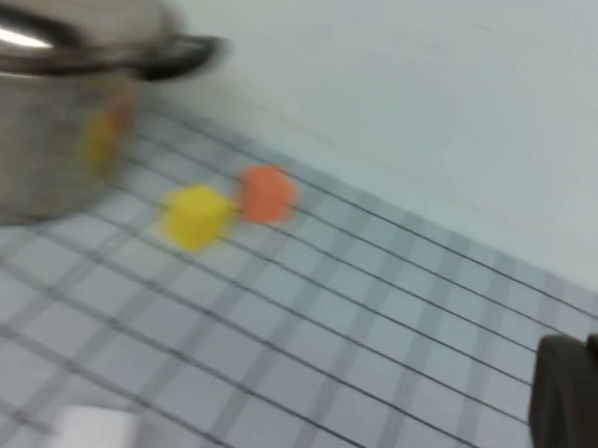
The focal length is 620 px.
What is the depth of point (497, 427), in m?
0.437
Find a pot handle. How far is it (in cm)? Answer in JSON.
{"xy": [188, 53], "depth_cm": 43.6}
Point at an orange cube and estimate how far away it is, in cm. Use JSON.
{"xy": [266, 192], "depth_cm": 51.9}
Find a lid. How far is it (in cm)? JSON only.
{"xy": [81, 8], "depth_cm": 39.8}
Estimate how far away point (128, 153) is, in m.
0.543
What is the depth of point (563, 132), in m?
0.524
